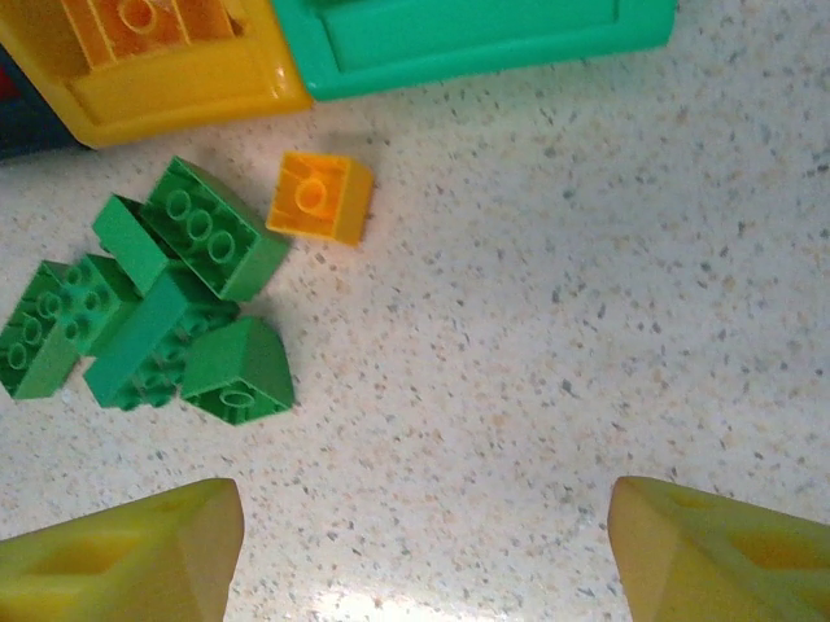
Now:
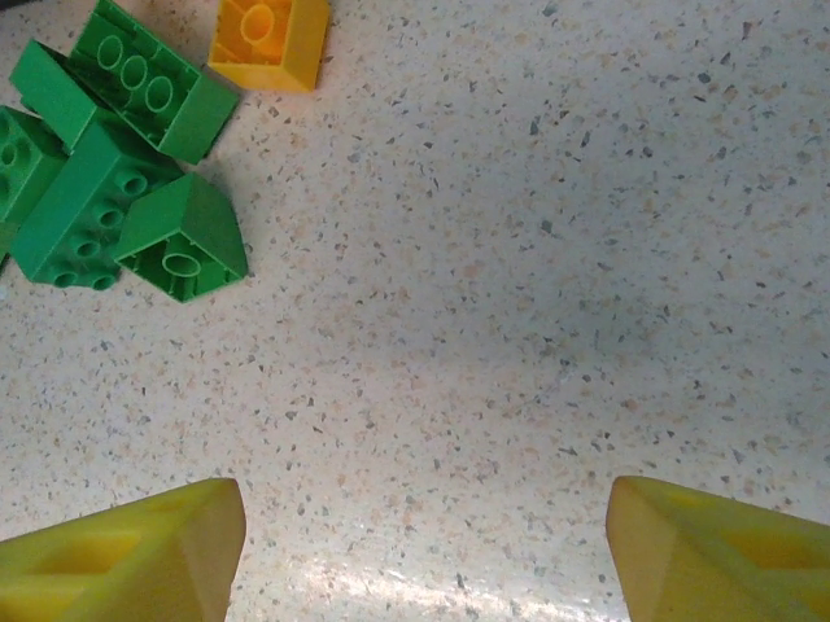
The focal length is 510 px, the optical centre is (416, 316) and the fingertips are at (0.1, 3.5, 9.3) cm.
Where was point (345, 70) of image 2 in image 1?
[386, 228]
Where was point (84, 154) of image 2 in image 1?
[156, 301]
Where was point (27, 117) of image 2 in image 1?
[104, 259]
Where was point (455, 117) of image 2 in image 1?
[485, 280]
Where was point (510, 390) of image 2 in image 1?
[533, 531]
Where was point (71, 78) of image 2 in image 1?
[145, 228]
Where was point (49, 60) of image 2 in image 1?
[127, 213]
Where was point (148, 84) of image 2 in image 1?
[211, 237]
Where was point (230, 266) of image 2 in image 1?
[280, 400]
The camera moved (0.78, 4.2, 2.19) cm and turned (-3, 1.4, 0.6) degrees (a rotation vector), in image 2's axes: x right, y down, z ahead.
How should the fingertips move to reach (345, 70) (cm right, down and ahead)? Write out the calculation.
In image 1: (386, 228)
Lens distortion: small
With the camera's turn undone = (386, 228) rotated by (3, -1.4, -0.6) degrees = (372, 200)
Disparity in y = 200 - 70 = 130 px
Pixels from centre = 200 - 316 = -116 px
Depth = (focal length * move down - pixels from centre * move ahead) / disparity = (510 * 4.2 - (-116) * 2.19) / 130 = (2142 - (-254.04)) / 130 = 2396.04 / 130 = 18.4 cm
Right of the camera = (x - centre x) * depth / focal length = (345 - 416) * 18.4 / 510 = -2.6 cm
Down from the camera = (y - centre y) * depth / focal length = (70 - 316) * 18.4 / 510 = -8.9 cm
From the fingertips = (right, down, depth) - fingertips = (-2.6, -8.9, 18.4) - (0.1, 3.5, 9.3) = (-2.7, -12.4, 9.1) cm
Would closing now pinch that exact spot? no
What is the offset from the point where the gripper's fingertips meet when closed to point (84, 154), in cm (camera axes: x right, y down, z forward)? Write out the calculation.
In image 1: (156, 301)
Lens distortion: small
With the camera's turn undone = (156, 301) rotated by (3, -1.4, -0.6) degrees = (139, 277)
Disparity in y = 277 - 154 = 123 px
Pixels from centre = 277 - 316 = -39 px
Depth = (focal length * move down - pixels from centre * move ahead) / disparity = (510 * 4.2 - (-39) * 2.19) / 123 = (2142 - (-85.41)) / 123 = 2227.41 / 123 = 18.1 cm
Right of the camera ≈ -12.0 cm
Down from the camera ≈ -5.8 cm
From the fingertips = (right, down, depth) - fingertips = (-12.0, -5.8, 18.1) - (0.1, 3.5, 9.3) = (-12.1, -9.3, 8.8) cm
Would closing now pinch that exact spot? no
